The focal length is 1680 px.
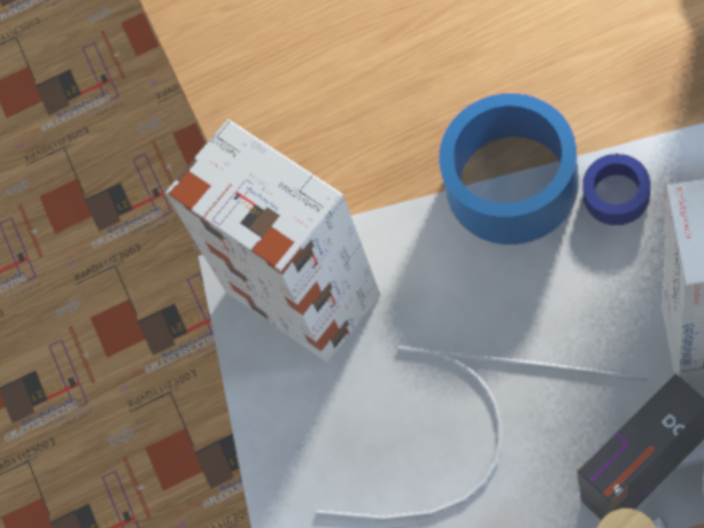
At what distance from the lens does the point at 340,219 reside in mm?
1064

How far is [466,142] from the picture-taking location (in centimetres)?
120.5

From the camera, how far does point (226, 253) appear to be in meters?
1.098

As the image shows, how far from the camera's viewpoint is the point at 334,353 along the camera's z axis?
1.184m

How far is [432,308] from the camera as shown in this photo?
118.7 cm

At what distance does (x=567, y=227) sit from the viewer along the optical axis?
119.4 centimetres

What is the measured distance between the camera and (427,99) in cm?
125.3

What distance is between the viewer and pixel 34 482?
194.7cm

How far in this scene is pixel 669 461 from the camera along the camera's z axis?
108.1 cm
